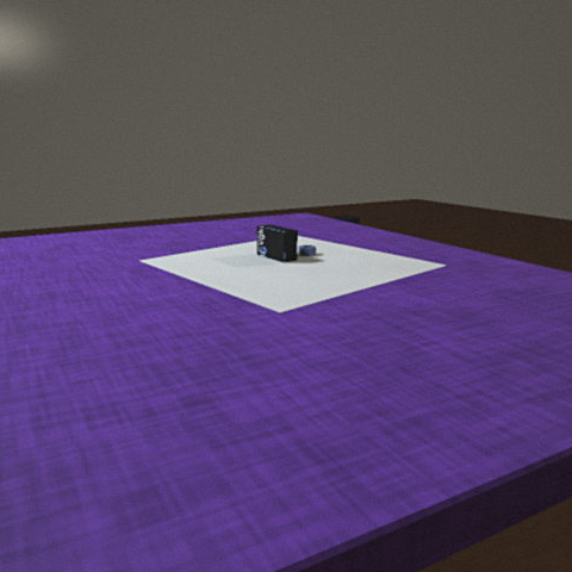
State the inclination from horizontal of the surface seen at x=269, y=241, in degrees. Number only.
90
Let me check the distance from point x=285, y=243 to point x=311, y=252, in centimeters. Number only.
5.1
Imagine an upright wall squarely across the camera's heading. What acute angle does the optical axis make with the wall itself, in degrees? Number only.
74
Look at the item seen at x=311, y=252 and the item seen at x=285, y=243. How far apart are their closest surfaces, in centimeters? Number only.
2.0
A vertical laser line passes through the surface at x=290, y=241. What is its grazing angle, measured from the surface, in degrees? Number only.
0
